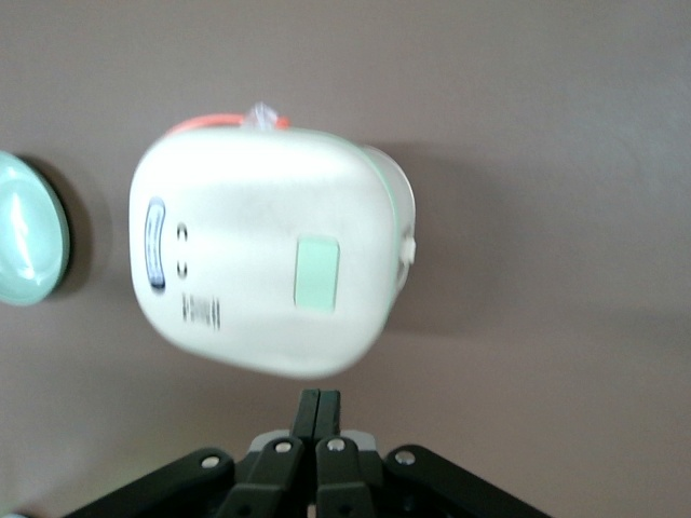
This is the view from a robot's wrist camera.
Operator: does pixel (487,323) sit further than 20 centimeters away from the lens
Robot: Yes
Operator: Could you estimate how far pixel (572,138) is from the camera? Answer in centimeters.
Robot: 35.5
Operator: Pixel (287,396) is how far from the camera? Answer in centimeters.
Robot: 48.9
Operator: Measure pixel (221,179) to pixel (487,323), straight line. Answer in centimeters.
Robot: 28.5
